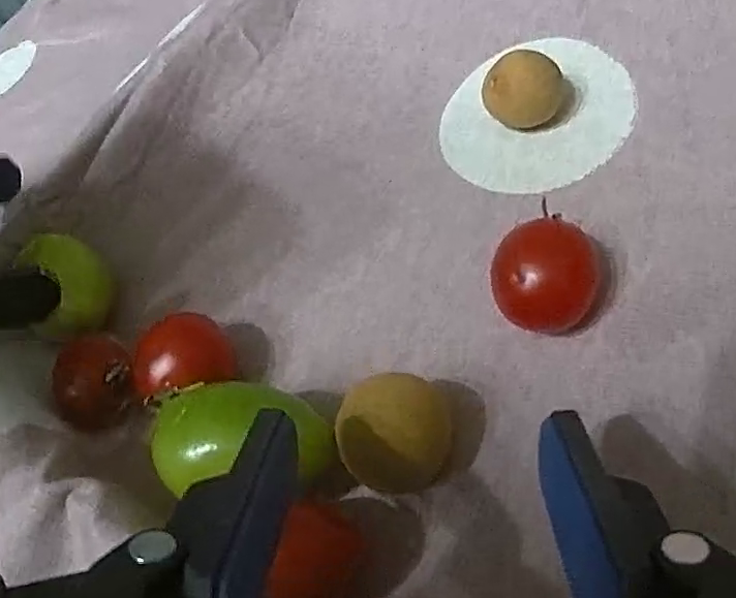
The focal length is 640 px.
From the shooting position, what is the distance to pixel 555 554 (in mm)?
125

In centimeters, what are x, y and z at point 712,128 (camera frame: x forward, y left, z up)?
(16.6, -10.3, 5.1)

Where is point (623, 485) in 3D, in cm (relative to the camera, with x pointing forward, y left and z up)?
(9.2, -4.0, -3.0)

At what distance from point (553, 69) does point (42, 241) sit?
183mm

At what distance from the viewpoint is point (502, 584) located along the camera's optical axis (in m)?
0.13

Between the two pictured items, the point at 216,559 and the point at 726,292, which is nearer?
the point at 216,559

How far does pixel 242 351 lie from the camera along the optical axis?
0.19 m

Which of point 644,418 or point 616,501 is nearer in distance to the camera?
point 616,501

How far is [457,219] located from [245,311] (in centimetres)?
7.2

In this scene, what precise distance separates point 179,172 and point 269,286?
0.08 metres

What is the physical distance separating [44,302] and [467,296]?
12.0 cm

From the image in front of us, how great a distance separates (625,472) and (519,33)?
0.552ft

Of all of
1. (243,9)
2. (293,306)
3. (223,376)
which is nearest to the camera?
(223,376)

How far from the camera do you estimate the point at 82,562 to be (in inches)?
5.17

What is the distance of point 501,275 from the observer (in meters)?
0.15

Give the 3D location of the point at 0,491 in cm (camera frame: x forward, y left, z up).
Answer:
(15.0, 10.3, -5.4)

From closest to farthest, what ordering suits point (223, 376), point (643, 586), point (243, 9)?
point (643, 586), point (223, 376), point (243, 9)

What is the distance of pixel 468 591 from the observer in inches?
5.03

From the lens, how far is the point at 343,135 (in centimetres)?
22.6

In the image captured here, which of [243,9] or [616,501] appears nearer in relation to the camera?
[616,501]

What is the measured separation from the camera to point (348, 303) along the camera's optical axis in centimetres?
18.6

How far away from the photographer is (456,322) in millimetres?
170

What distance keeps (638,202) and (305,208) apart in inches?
4.26
